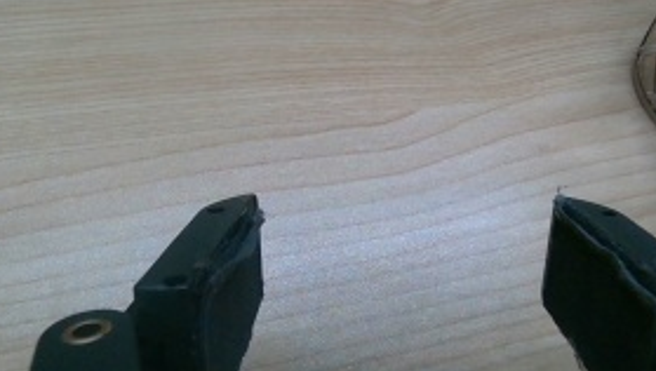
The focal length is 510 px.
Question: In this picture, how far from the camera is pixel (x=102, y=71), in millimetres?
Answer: 165 millimetres

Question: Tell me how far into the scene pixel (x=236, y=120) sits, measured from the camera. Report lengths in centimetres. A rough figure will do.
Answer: 16 centimetres

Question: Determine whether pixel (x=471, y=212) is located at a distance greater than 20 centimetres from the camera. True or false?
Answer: false

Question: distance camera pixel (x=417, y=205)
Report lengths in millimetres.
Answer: 144 millimetres

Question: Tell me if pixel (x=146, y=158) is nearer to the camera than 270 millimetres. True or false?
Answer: true

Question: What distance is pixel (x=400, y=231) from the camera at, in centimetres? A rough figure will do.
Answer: 14 centimetres

